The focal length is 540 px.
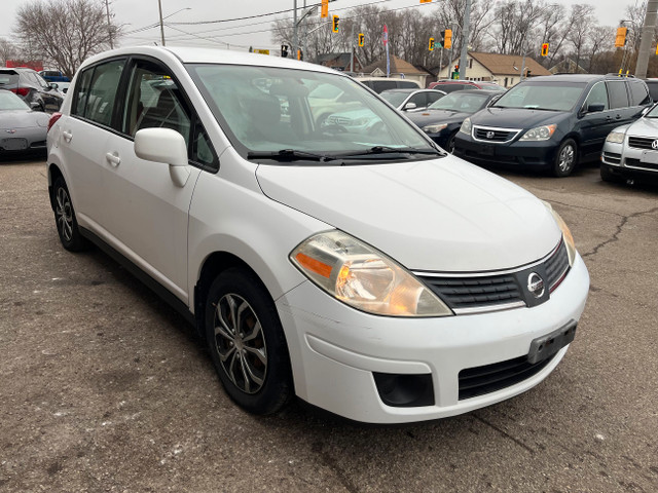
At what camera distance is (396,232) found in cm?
207

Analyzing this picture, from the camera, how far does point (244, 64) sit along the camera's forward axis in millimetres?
3131

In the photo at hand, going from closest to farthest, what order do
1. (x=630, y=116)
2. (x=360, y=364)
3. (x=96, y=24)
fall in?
(x=360, y=364)
(x=630, y=116)
(x=96, y=24)

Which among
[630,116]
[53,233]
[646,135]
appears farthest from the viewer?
[630,116]

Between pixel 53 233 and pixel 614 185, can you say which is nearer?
pixel 53 233

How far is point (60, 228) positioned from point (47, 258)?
12.6 inches

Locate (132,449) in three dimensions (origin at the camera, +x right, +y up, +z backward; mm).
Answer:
(-803, -828, -2211)

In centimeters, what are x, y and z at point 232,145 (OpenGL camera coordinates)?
(-45, 47, -253)

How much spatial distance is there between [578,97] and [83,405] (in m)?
9.17

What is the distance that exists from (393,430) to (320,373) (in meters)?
0.61

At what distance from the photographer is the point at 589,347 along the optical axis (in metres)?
3.23

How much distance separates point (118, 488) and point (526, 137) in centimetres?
805

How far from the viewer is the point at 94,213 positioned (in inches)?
148

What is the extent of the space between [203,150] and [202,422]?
128 cm

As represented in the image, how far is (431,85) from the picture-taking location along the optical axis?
17875 mm

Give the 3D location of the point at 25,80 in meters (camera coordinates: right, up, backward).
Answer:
(-8.42, 4.60, -15.03)

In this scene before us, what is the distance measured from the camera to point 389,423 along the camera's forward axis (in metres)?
1.98

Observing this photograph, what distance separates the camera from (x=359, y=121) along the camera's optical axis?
3.21 metres

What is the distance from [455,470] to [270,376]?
32.7 inches

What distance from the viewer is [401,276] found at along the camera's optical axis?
1.98m

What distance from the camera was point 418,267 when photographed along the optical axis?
79.0 inches

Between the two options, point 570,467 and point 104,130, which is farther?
point 104,130

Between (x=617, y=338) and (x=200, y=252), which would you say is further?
(x=617, y=338)
